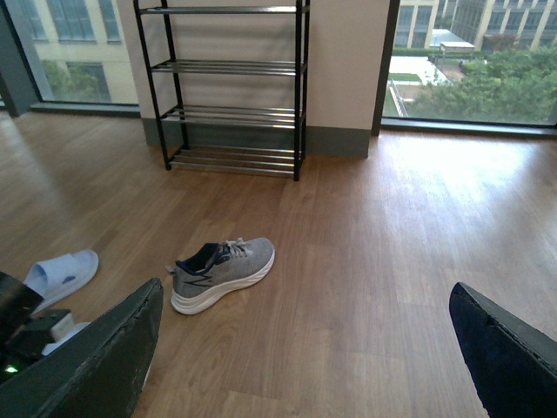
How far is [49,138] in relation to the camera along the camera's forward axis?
1.574 m

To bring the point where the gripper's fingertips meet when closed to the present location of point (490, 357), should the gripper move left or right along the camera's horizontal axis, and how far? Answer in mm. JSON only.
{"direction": "right", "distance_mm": 43}

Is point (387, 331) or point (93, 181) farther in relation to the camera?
point (93, 181)

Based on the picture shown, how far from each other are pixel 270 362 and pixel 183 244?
1.382ft

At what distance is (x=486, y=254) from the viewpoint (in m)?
0.873

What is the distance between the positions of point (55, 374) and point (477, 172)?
56.73 inches

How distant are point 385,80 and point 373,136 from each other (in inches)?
10.42

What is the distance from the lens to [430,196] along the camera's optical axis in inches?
44.23

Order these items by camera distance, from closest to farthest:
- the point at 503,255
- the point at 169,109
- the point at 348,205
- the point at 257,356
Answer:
the point at 257,356 → the point at 503,255 → the point at 348,205 → the point at 169,109

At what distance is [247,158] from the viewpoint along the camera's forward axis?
54.53 inches

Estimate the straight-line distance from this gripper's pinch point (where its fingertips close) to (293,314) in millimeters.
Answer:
651

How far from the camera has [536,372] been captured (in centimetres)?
7.0

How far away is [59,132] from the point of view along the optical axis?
164.0 centimetres

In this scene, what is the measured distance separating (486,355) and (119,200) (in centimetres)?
117.6

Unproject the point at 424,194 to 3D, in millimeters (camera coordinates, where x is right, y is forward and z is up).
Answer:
(477, 1135, 61)

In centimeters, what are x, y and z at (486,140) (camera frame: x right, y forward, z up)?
(92.5, 152.9, 32.3)

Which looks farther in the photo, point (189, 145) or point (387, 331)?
point (189, 145)

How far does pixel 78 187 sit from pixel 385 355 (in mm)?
1099

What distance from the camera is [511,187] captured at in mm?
1168

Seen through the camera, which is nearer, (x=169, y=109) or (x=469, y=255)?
(x=469, y=255)

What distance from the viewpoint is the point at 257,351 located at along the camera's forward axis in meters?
0.655

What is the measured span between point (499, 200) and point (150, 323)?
1250mm

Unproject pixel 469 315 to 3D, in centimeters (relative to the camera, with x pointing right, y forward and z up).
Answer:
(4.9, 8.9, -2.7)

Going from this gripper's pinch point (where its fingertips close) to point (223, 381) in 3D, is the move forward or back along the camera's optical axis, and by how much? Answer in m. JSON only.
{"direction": "forward", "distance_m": 0.503}

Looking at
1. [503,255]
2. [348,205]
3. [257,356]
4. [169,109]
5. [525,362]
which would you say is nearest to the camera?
[525,362]

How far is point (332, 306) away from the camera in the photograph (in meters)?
0.741

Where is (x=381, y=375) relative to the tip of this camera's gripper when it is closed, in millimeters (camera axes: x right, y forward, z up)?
(175, 513, -267)
